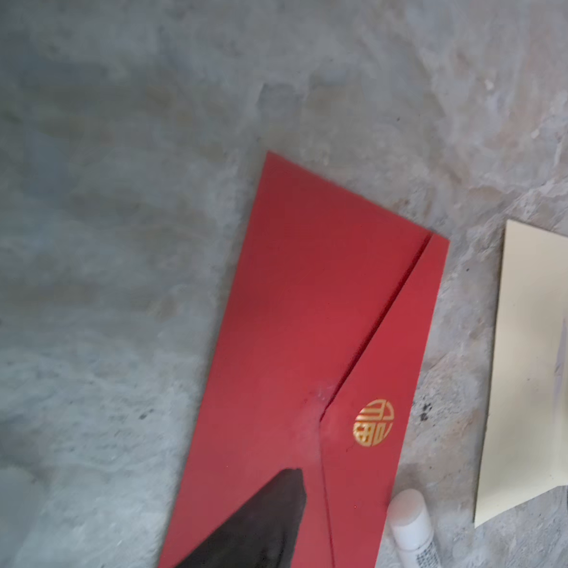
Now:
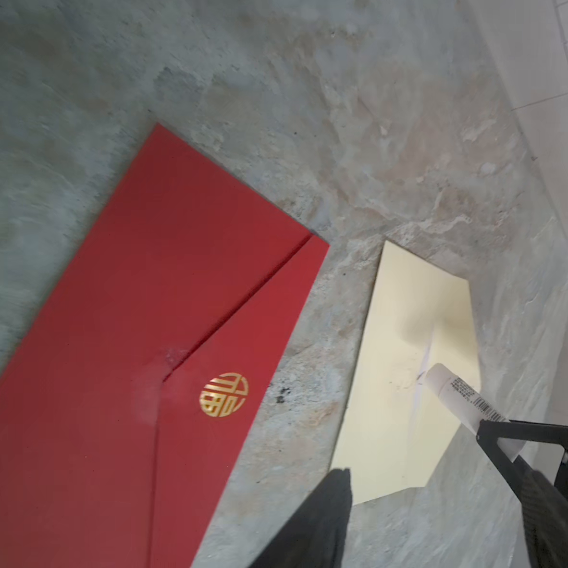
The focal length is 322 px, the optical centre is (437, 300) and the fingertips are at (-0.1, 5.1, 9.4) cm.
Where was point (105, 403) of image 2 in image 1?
[276, 451]
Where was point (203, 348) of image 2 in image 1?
[349, 381]
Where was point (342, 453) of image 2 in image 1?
[488, 461]
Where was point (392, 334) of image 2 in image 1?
[524, 325]
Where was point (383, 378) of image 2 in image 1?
[520, 376]
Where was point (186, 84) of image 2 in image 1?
[286, 97]
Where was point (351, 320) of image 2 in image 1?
[480, 319]
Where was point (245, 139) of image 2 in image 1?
[351, 142]
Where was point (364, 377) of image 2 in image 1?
[501, 378]
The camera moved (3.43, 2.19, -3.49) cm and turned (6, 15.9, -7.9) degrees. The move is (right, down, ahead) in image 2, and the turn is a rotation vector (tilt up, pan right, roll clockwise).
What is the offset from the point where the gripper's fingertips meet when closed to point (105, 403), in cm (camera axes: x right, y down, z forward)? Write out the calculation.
In image 1: (276, 451)
Lens distortion: small
Corrected for the turn = (276, 451) rotated by (-6, -15.9, 7.9) degrees = (96, 498)
Parallax in y = 498 - 403 = 95 px
Pixels from centre = 498 - 300 = 198 px
Depth = (focal length * move down - pixels from centre * move ahead) / parallax = (322 * 2.19 - 198 * (-3.49)) / 95 = (705.18 - (-691.02)) / 95 = 1396.2 / 95 = 14.7 cm
Right of the camera ~ -15.2 cm
Down from the camera ~ 4.4 cm
Offset = (right, down, depth) - fingertips = (-15.2, 4.4, 14.7) - (-0.1, 5.1, 9.4) = (-15.1, -0.7, 5.3) cm
Between the fingers? no
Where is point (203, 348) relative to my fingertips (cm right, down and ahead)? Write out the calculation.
In image 1: (349, 381)
Lens distortion: small
Corrected for the turn = (349, 381) rotated by (-6, -15.9, 7.9) degrees = (222, 410)
Parallax in y = 410 - 348 = 62 px
Pixels from centre = 410 - 300 = 110 px
Depth = (focal length * move down - pixels from centre * move ahead) / parallax = (322 * 2.19 - 110 * (-3.49)) / 62 = (705.18 - (-383.9)) / 62 = 1089.08 / 62 = 17.6 cm
Right of the camera ~ -12.8 cm
Down from the camera ~ 2.4 cm
Offset = (right, down, depth) - fingertips = (-12.8, 2.4, 17.6) - (-0.1, 5.1, 9.4) = (-12.7, -2.7, 8.2) cm
Between the fingers? no
